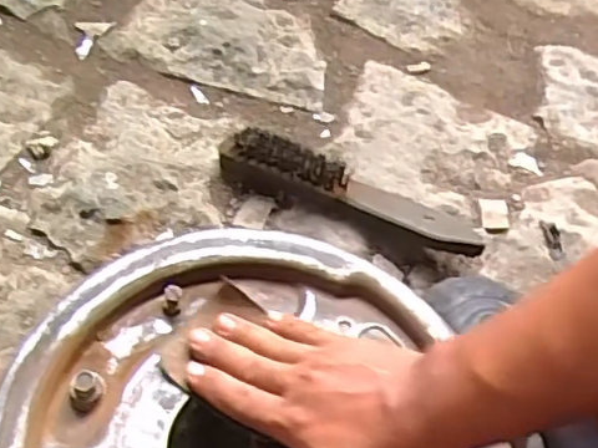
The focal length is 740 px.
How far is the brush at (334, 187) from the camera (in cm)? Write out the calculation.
Opposite edges: (219, 149), (483, 237)
Real size across the line of sight ≈ 23.9 cm
Size in the image = √((483 − 219)² + (237 − 149)²) = 278 px
Depth = focal length × real size ÷ size in the image = 740 × 23.9 ÷ 278 = 63.6 cm
